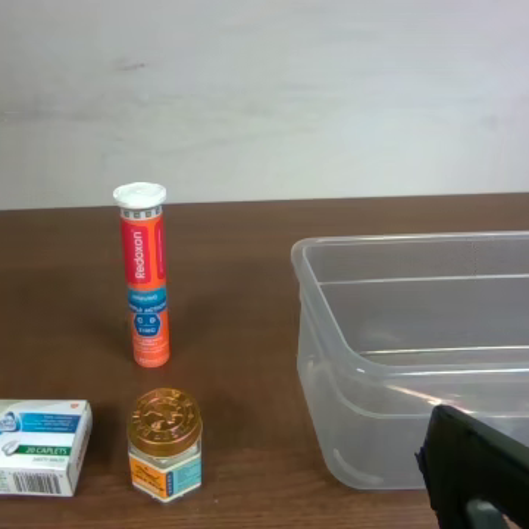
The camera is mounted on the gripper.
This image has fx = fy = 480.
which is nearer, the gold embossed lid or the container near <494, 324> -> the gold embossed lid
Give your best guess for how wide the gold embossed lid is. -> 3.7 cm
